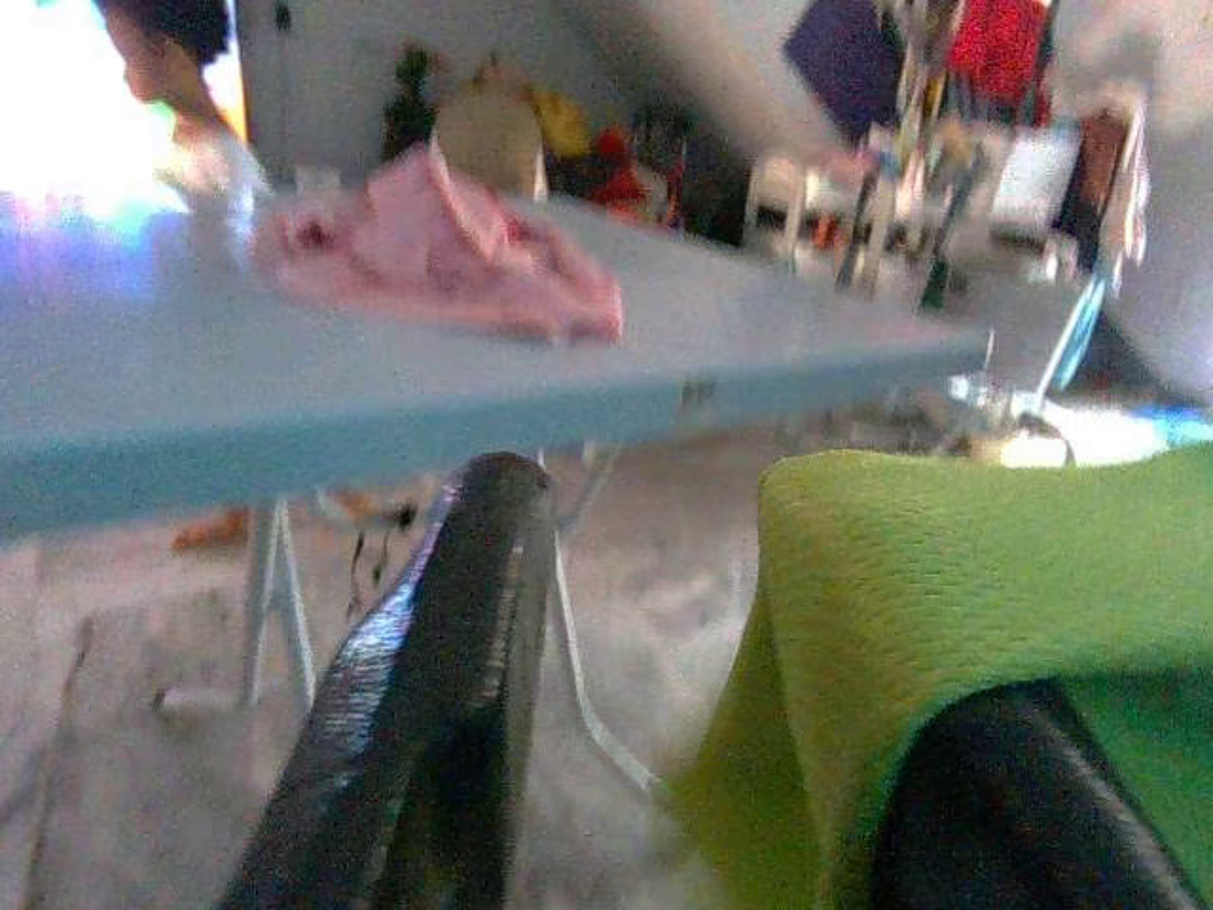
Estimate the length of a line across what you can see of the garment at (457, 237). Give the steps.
Real size ~ 22.8 cm
Endpoints: (277, 212), (590, 257)
Size in pixels = sqrt((590 - 277)**2 + (257 - 212)**2) = 316 px
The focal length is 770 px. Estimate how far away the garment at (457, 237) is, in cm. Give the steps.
Distance = focal length * real size / size in pixels = 770 * 22.8 / 316 = 55.6 cm
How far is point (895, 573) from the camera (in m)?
0.071
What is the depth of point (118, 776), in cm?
95.9
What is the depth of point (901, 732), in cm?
6.1
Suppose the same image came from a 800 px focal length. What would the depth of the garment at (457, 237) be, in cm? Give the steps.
Distance = focal length * real size / size in pixels = 800 * 22.8 / 316 = 57.7 cm
